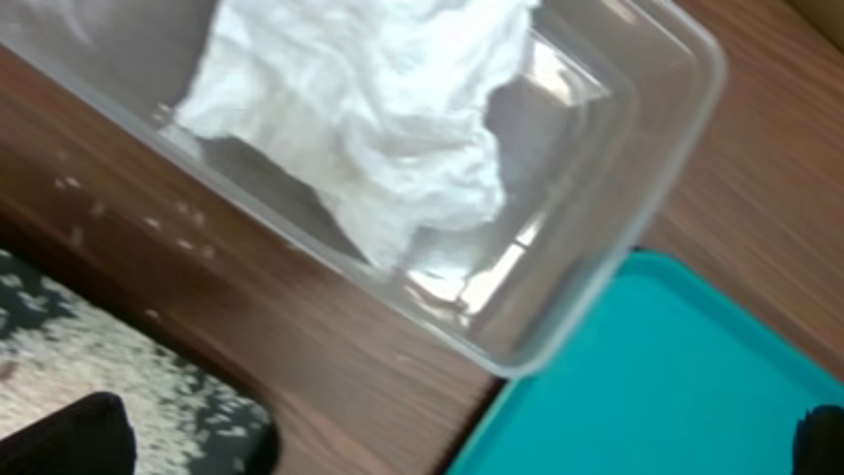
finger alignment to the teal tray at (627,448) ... 95 mm to the right; 253 mm down
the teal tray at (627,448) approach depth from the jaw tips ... 234 mm
